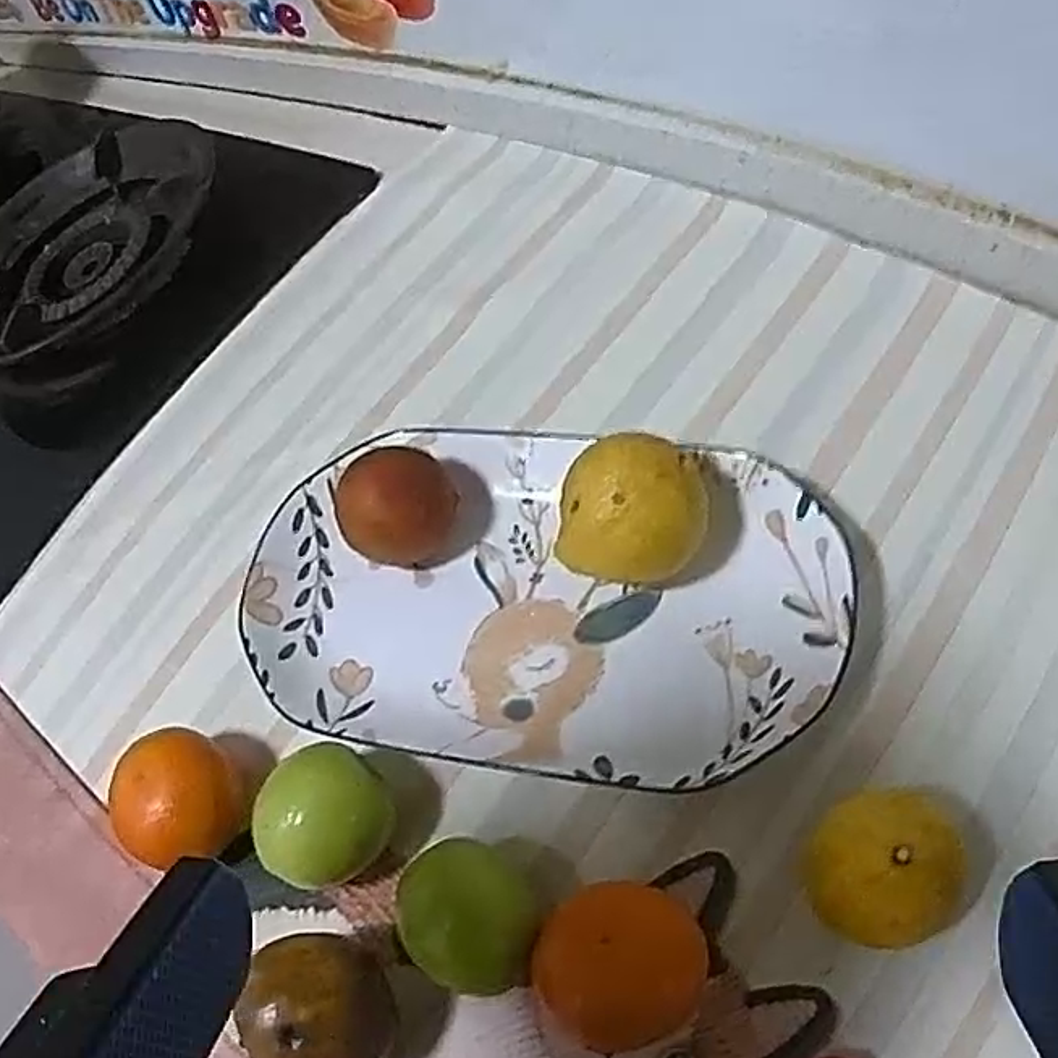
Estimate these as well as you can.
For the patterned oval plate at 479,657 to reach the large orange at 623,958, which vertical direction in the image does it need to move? Down.
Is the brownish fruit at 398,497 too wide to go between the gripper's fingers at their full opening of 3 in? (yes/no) No.
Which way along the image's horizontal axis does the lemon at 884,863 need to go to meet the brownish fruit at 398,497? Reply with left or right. Left.
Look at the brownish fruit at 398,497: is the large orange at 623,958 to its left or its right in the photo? Right.
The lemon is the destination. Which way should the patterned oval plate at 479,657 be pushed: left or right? Right.
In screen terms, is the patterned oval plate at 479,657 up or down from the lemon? Up.
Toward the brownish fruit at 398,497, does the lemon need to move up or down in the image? Up.
